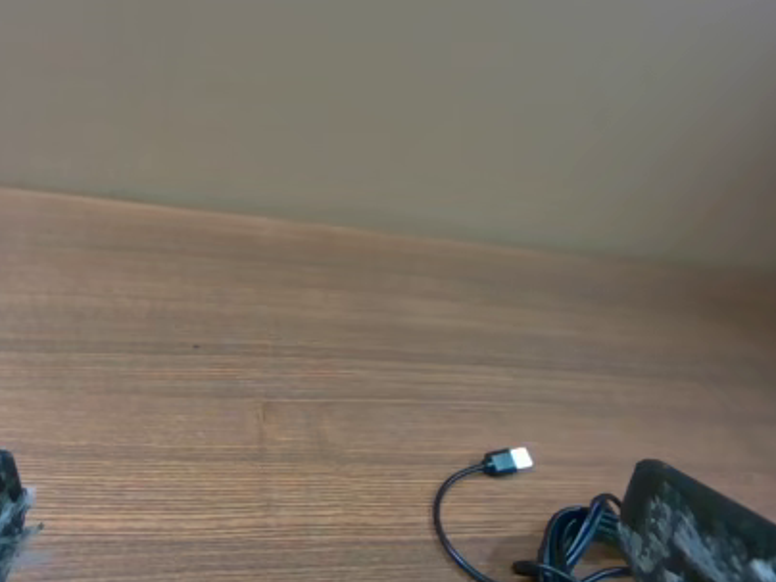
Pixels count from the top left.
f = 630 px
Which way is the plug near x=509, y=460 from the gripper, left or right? Hmm, right.
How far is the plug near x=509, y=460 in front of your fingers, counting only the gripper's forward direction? The plug near x=509, y=460: 22.0 cm.
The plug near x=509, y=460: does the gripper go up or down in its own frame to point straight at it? Move the gripper down.
